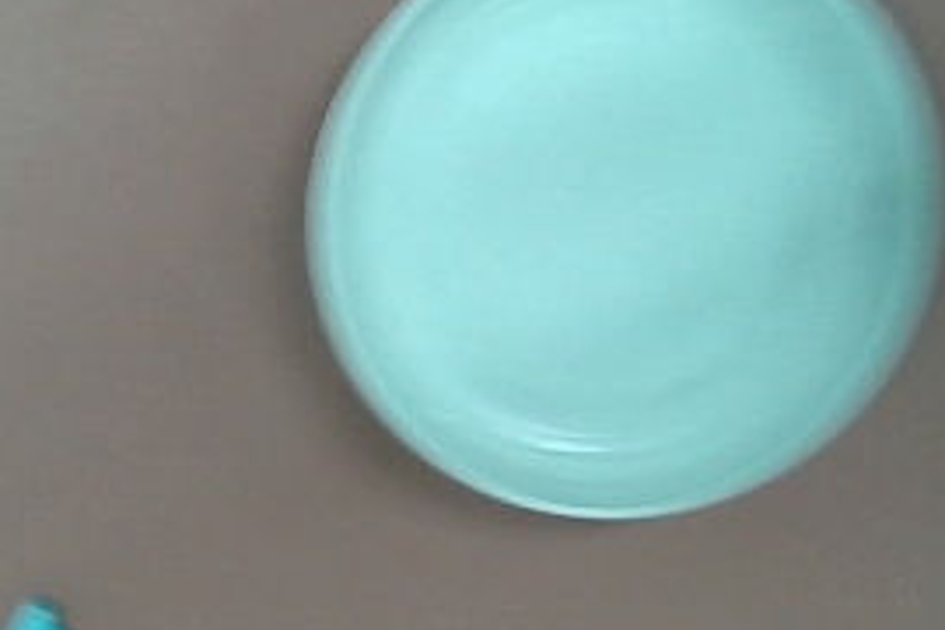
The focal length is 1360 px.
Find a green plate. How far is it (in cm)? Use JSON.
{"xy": [628, 204], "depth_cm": 45.0}
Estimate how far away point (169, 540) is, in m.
0.48
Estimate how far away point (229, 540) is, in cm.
48.1
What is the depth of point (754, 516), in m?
0.48
